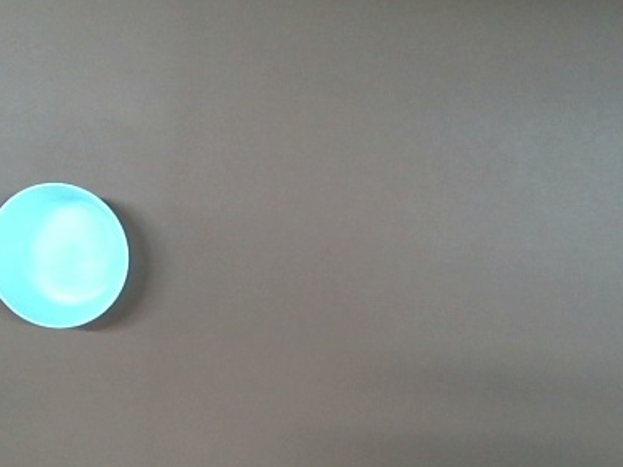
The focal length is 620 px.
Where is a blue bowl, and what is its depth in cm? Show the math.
Position in the image: (57, 252)
Opposite edges: (57, 183), (57, 328)
Size in the image = 328 - 183 = 145 px
Real size ~ 12.2 cm
Depth = focal length * real size / size in the image = 620 * 12.2 / 145 = 52.2 cm
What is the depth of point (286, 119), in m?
0.530
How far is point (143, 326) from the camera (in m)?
0.557
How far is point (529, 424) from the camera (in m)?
0.550
